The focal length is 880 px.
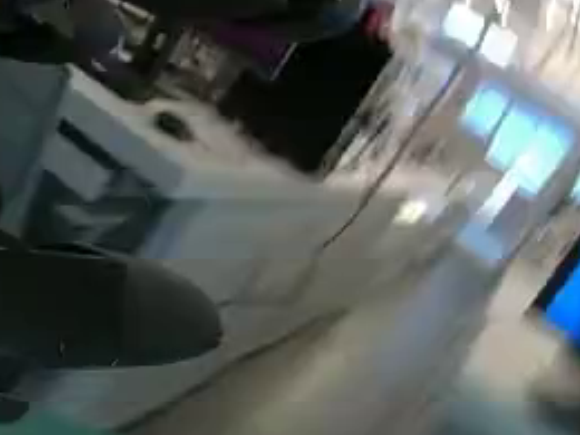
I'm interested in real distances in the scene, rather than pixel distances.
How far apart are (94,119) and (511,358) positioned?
0.775m

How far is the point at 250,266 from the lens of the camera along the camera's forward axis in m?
2.087

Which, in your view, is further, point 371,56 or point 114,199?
point 371,56

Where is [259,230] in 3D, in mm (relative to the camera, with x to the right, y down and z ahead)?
(-71, 29, 1954)

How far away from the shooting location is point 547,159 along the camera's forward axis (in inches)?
188.26

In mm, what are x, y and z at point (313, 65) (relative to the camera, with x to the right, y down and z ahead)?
(49, -344, 1999)

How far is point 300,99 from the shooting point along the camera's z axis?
78.89 inches

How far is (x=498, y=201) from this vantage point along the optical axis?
4.570 meters

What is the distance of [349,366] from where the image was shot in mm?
3474

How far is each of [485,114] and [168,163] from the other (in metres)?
3.735

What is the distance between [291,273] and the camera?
248.0 cm

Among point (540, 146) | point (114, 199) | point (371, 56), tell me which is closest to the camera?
point (114, 199)

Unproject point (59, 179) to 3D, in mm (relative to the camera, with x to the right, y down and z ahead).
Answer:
(-383, -63, 1416)

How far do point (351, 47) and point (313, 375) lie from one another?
1500mm

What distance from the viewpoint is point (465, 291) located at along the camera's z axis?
4315mm

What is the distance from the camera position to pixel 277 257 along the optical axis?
224.2 centimetres

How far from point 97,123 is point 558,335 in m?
0.767

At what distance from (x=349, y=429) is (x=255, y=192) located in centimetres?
138.7

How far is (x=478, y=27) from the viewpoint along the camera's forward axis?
5.045 m

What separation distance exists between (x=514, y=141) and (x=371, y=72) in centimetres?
304.1

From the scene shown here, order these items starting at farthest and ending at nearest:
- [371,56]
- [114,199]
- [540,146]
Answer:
[540,146], [371,56], [114,199]
